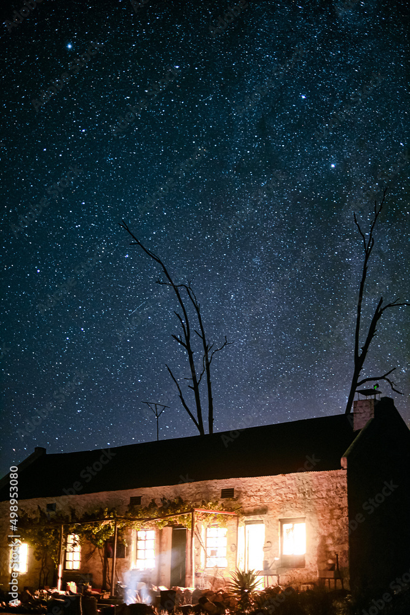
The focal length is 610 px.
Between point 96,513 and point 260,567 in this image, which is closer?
point 260,567

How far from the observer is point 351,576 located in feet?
48.6

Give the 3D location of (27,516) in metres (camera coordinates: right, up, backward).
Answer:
(-6.56, -7.72, -22.45)

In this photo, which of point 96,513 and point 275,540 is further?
point 96,513

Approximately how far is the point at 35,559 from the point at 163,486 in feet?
20.4

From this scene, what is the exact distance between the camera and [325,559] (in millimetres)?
15297

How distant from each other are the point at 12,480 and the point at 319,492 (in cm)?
1481

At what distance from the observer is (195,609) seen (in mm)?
14250

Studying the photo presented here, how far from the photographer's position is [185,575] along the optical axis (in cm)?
1612

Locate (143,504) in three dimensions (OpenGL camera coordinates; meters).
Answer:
(-1.94, -6.20, -19.16)

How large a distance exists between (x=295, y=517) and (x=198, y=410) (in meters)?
14.2

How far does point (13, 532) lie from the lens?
2238cm

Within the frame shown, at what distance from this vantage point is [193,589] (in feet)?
50.2

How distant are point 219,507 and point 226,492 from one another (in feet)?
1.58

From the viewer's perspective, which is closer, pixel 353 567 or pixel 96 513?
pixel 353 567

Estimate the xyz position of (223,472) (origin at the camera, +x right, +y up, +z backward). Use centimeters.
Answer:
(55, -492, -1820)

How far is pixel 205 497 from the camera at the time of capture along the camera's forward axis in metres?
17.9

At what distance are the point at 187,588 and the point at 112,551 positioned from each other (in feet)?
14.7

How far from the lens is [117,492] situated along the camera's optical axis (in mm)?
19875

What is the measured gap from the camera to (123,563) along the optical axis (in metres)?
19.0

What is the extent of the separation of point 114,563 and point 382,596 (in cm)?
701
